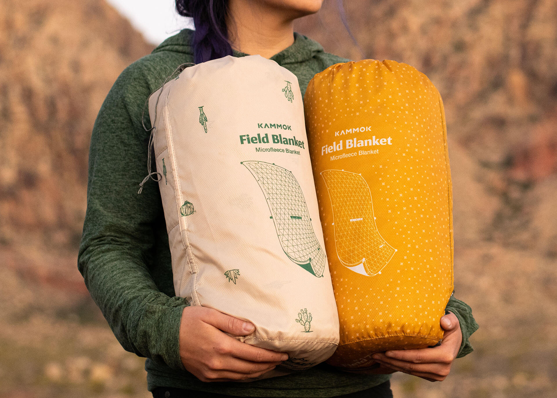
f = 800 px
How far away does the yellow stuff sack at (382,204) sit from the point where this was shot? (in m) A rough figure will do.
1.08 m.
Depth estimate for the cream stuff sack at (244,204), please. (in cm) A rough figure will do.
103 cm.
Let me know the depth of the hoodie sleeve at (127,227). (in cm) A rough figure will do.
114 cm.
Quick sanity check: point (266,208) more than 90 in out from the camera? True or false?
False.
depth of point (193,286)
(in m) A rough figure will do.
1.02 m.
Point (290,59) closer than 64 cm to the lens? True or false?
False.
